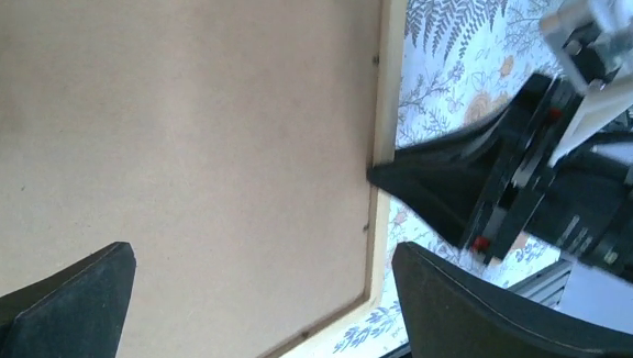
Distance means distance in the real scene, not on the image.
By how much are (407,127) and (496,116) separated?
0.328ft

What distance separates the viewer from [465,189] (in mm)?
286

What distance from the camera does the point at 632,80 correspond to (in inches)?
8.02

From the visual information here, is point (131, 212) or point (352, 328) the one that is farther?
point (352, 328)

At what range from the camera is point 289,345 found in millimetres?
344

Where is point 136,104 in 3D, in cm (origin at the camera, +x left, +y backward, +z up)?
(8.3, -21.2, 3.4)

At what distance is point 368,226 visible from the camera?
0.367 meters

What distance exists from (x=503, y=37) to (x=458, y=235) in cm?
21.3

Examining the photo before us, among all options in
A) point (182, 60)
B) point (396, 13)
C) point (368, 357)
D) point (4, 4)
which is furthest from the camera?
point (368, 357)

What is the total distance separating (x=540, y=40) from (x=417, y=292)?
42.4 cm

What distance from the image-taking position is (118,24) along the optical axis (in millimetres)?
196

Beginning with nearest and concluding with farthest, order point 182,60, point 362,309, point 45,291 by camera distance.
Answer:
point 45,291 → point 182,60 → point 362,309

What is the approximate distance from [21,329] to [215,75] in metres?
0.178

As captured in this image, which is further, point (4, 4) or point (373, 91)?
point (373, 91)

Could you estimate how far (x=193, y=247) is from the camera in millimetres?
258

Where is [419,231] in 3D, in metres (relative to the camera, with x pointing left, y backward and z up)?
(-0.091, -0.432, -0.047)

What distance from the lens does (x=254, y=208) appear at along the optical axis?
0.280 meters

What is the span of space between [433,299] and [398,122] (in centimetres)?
25.5

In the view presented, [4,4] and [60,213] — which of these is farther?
[60,213]

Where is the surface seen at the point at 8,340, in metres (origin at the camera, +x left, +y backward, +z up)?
(0.050, -0.071, -0.026)

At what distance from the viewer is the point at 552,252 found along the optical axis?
0.723 meters

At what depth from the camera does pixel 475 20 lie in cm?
38.7

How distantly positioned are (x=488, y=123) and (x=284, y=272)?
6.18 inches
